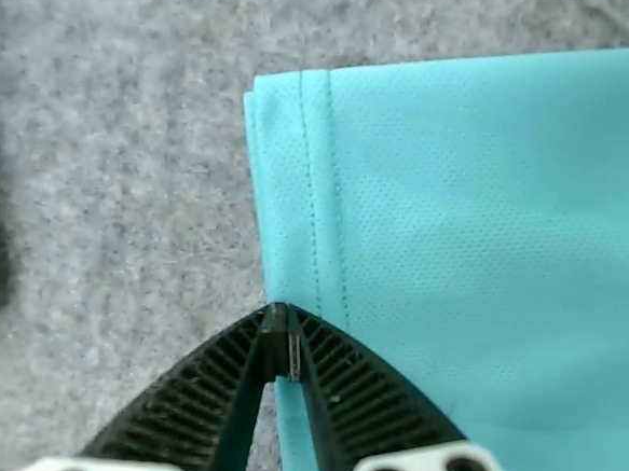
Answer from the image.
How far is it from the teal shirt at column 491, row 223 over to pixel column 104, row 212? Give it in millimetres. About 99 mm, straight-line.
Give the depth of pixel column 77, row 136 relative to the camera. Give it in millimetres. Looks like 128 mm.
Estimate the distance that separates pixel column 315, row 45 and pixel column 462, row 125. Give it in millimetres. Just about 41 mm.
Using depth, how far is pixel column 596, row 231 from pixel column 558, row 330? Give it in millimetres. About 25 mm.
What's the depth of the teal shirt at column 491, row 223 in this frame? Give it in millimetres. Around 120 mm.
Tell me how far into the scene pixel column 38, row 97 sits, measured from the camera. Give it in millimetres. 127 mm.
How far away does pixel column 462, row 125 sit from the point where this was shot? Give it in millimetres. Pixel column 462, row 125 sits about 119 mm away.
